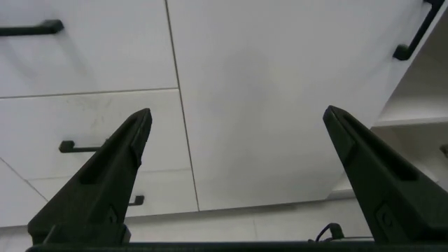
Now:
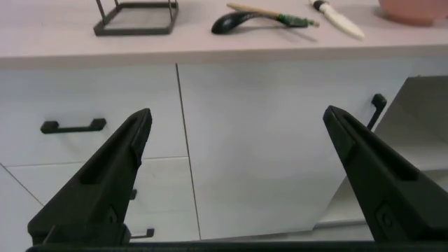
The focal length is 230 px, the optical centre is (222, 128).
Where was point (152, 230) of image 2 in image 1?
[141, 197]
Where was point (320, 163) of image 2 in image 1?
[341, 100]
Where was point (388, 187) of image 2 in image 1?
on the gripper
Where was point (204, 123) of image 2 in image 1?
[196, 31]
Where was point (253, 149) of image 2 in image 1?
[258, 76]
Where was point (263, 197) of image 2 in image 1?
[271, 152]
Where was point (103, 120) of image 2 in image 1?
[62, 22]
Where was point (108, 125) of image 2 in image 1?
[69, 34]
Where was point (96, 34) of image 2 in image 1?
out of view
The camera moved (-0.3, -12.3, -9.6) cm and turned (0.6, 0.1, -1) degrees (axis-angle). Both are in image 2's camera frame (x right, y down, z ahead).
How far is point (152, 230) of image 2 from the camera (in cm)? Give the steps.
Same point in image 1: (141, 197)
Lens distortion: small
With the camera's turn undone = (141, 197) rotated by (-0.6, -0.1, 1) degrees = (139, 198)
Shift in y = 198 − 230 = -32 px
Pixels from centre = 198 − 128 = 70 px
Depth = (focal length × move down − pixels from centre × move ahead) ÷ shift = (230 × (-12.3) − 70 × (-9.6)) ÷ (-32) = (-2829 − (-672)) ÷ (-32) = -2157 ÷ (-32) = 67.4 cm
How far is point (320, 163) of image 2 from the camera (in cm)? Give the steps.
Same point in image 1: (341, 100)
Lens distortion: small
With the camera's turn undone = (341, 100) rotated by (-0.6, -0.1, 1) degrees = (341, 105)
Shift in y = 105 − 163 = -58 px
Pixels from centre = 105 − 128 = -23 px
Depth = (focal length × move down − pixels from centre × move ahead) ÷ shift = (230 × (-12.3) − (-23) × (-9.6)) ÷ (-58) = (-2829 − 220.8) ÷ (-58) = -3049.8 ÷ (-58) = 52.6 cm
